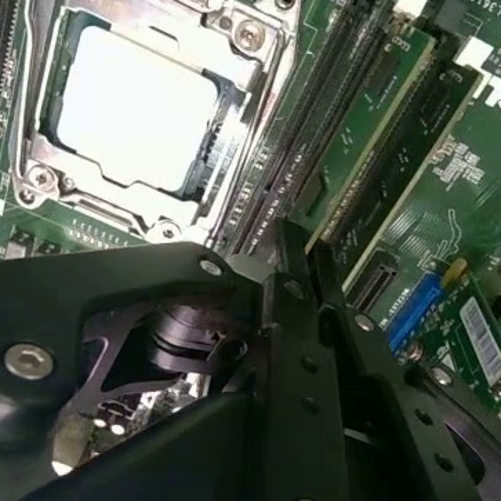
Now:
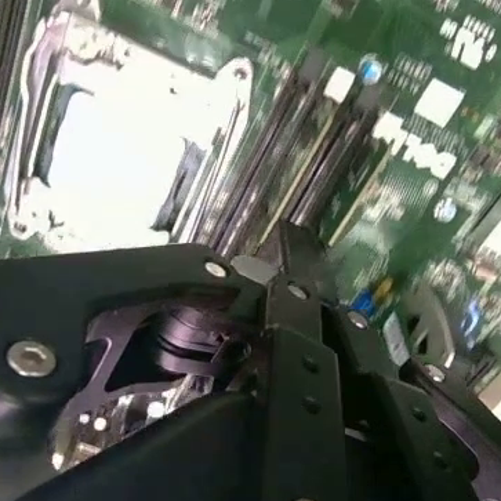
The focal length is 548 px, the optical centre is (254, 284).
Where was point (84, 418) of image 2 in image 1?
[101, 423]
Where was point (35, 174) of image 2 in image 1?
[42, 131]
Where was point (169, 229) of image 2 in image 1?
[197, 198]
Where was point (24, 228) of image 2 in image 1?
[31, 197]
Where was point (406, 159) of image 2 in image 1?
[490, 104]
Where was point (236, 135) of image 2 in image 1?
[280, 80]
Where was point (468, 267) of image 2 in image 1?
out of view
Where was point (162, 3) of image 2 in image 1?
out of view
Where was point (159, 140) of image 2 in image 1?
[187, 83]
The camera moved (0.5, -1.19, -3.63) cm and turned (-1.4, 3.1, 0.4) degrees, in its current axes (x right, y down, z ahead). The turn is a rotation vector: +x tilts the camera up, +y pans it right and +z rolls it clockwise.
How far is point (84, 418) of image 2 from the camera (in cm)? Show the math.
In image 1: (101, 423)
Lens distortion: small
Corrected for the turn = (101, 423) rotated by (1.4, -3.1, -0.4) degrees = (70, 412)
Disparity in x = 70 - 84 = -14 px
Pixels from centre = 70 - 254 = -184 px
Depth = (focal length × move right - pixels from centre × move ahead) / disparity = (548 × 0.5 - (-184) × (-3.63)) / (-14) = (274 - 667.92) / (-14) = -393.92 / (-14) = 28.1 cm
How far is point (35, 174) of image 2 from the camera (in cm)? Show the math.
In image 1: (42, 131)
Lens distortion: small
Corrected for the turn = (42, 131) rotated by (1.4, -3.1, -0.4) degrees = (4, 114)
Disparity in y = 114 - 174 = -60 px
Pixels from centre = 114 - 284 = -170 px
Depth = (focal length × move down - pixels from centre × move ahead) / disparity = (548 × (-1.19) - (-170) × (-3.63)) / (-60) = (-652.12 - 617.1) / (-60) = -1269.22 / (-60) = 21.2 cm
